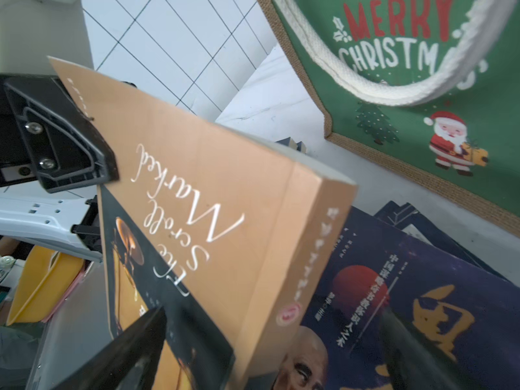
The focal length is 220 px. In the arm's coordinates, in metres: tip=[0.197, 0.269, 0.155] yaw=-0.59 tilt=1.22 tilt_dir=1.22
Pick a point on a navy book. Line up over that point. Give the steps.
Navy book: at (513, 340)
Spot straight below the gripper: (273, 319)
Offset right in the picture ≈ 0.084 m
Offset up in the picture ≈ -0.006 m
Picture right, in the arm's axes = (cos(yaw), sin(yaw)) = (cos(-0.59), sin(-0.59)) = (0.831, -0.556)
Picture up, in the arm's axes = (-sin(yaw), cos(yaw)) = (0.556, 0.831)
Move = offset right * picture right + offset up * picture up = 0.084 * (0.831, -0.556) + (-0.006) * (0.556, 0.831) = (0.066, -0.052) m
Target = tip + move = (0.197, 0.269) + (0.066, -0.052) = (0.263, 0.217) m
Length of the move = sqrt(0.066^2 + (-0.052)^2) = 0.084 m
Lined up before moving (within 0.02 m)? 0.084 >= 0.02, so no
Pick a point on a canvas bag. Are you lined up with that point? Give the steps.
Canvas bag: at (405, 68)
Spot straight below the gripper: (273, 319)
Offset right in the picture ≈ 0.100 m
Offset up in the picture ≈ 0.145 m
Picture right, in the arm's axes = (cos(yaw), sin(yaw)) = (cos(-0.59), sin(-0.59)) = (0.831, -0.556)
Picture up, in the arm's axes = (-sin(yaw), cos(yaw)) = (0.556, 0.831)
Move = offset right * picture right + offset up * picture up = 0.100 * (0.831, -0.556) + 0.145 * (0.556, 0.831) = (0.164, 0.065) m
Target = tip + move = (0.197, 0.269) + (0.164, 0.065) = (0.361, 0.334) m
Length of the move = sqrt(0.164^2 + 0.065^2) = 0.176 m
Lined up (within 0.02 m)? 0.176 >= 0.02, so no
